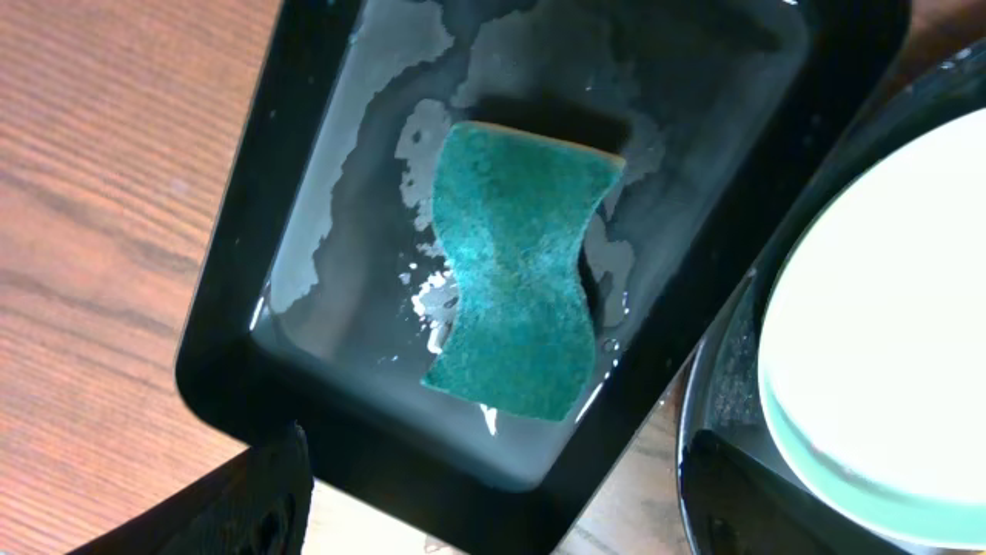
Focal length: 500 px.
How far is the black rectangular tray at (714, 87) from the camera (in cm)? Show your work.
Physical span ≈ 18.9 cm
Edge pixels: (264, 68), (727, 296)
Span in the image = √((727 − 264)² + (296 − 68)²) = 516 px
Distance from the camera = focal length × physical span ÷ span in the image = 500 × 18.9 ÷ 516 = 18.3 cm
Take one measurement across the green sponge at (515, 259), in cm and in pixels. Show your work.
Physical span ≈ 11.2 cm
Edge pixels: (494, 407), (534, 135)
Span in the image = √((534 − 494)² + (407 − 135)²) = 275 px
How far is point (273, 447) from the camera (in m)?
0.083
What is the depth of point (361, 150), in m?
0.219
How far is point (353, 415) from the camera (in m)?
0.259
